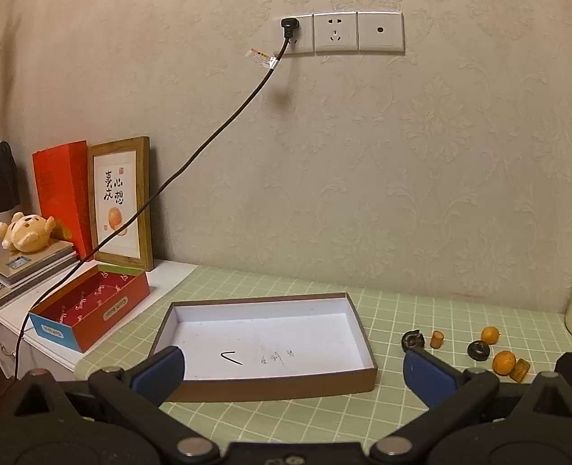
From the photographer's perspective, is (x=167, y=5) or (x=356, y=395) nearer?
(x=356, y=395)

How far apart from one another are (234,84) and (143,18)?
35.2 centimetres

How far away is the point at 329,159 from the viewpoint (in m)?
0.653

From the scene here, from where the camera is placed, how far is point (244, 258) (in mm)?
797

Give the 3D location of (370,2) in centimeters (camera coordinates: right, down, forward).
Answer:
(15.2, -44.3, 51.9)

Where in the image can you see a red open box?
(91,311)

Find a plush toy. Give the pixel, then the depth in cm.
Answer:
(27, 231), 77.8 cm

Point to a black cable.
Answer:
(193, 157)

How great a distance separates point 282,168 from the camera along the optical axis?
69.3 centimetres

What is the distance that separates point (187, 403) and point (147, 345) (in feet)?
0.540

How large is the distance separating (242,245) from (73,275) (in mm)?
504

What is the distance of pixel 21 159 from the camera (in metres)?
1.045

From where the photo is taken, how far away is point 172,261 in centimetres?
85.3

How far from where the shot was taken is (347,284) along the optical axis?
723 mm

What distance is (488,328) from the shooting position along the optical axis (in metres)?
0.482

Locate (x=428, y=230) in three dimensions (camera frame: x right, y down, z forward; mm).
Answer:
(280, -8, 623)

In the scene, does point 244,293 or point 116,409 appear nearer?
point 116,409

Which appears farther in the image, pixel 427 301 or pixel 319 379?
pixel 427 301

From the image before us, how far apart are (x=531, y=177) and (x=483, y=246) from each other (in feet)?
0.568

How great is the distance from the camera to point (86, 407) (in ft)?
0.248
